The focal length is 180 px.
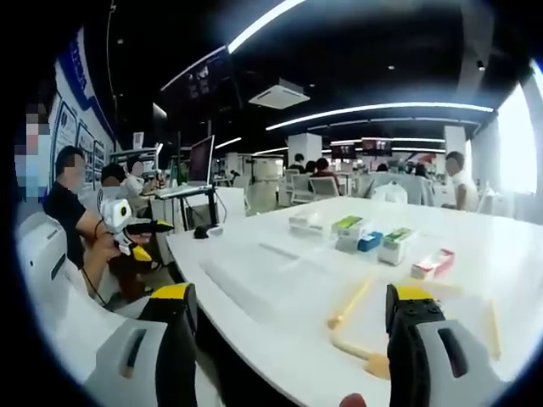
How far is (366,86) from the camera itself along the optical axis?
2844mm

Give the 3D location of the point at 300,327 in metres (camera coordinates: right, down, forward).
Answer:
(0.016, 0.159, 0.199)

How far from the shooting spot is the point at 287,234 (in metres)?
0.56

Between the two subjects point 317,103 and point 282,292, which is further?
point 317,103

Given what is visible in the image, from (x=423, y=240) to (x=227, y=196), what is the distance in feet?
6.90

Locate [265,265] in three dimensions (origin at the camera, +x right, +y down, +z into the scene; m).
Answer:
(-0.050, 0.127, 0.371)

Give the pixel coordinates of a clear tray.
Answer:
(254,275)

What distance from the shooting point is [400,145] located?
453.9cm

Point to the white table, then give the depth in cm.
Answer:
(280, 322), 20.9 cm

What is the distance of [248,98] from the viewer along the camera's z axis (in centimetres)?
336.5

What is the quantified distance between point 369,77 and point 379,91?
603mm

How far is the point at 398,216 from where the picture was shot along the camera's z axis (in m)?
0.70

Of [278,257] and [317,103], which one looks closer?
[278,257]

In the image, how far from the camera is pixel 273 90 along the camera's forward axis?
9.678 ft

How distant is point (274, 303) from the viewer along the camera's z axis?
0.818 feet

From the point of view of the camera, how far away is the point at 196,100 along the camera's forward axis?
0.77 metres

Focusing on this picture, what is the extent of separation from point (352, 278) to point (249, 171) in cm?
521.7

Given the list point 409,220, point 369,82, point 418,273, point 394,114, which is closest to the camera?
point 418,273

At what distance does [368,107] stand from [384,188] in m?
3.46

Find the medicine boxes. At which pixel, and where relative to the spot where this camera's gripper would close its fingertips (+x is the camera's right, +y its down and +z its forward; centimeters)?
[374,240], offset (20.8, 3.1, 29.0)
